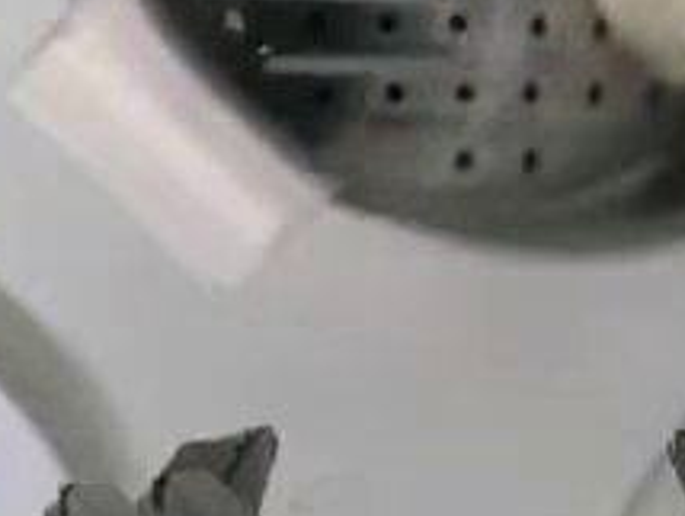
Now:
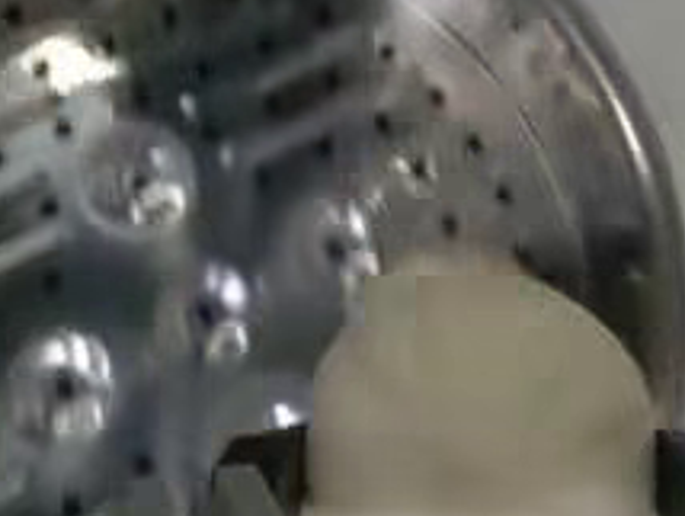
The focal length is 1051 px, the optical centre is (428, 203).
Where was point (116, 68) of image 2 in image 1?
out of view
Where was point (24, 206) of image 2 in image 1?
out of view
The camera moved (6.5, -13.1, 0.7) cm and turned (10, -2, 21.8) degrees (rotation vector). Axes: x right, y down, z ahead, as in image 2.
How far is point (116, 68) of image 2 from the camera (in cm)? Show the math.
In image 1: out of view, so can't triangulate
Depth by eye: about 37.7 cm
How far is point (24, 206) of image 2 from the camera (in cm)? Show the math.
In image 1: out of view, so can't triangulate
Depth by eye: about 36.0 cm
